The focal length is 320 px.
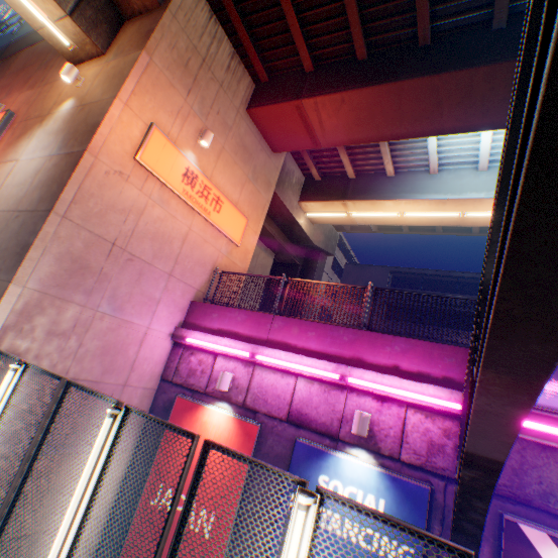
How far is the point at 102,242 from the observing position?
745 cm

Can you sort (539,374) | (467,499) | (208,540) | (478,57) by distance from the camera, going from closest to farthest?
(539,374) → (467,499) → (208,540) → (478,57)

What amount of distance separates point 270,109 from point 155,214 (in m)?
5.46

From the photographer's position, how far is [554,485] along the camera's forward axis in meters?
4.85

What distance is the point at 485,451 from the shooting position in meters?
2.46

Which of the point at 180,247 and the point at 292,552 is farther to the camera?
the point at 180,247

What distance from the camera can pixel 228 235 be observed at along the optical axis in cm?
1093

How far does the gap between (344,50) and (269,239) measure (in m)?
9.37

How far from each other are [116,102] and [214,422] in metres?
7.68

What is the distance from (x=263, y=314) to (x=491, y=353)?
7206 mm

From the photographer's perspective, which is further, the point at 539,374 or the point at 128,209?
the point at 128,209

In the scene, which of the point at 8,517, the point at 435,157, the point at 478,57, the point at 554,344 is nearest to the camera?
the point at 554,344

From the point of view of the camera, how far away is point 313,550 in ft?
8.54

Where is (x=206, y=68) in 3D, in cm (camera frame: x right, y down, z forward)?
(-210, -618, 952)

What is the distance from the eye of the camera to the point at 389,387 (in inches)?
244

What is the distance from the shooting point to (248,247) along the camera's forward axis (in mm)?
12104

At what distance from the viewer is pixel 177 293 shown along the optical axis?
370 inches

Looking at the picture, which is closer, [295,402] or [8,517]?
[8,517]

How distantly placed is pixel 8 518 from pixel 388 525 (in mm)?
4700

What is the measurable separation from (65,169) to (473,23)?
10645 millimetres

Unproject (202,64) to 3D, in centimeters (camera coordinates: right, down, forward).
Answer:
(-219, -620, 938)

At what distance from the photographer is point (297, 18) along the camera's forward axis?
9.36 meters

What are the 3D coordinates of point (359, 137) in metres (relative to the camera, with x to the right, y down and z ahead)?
(2.77, -4.81, 10.81)
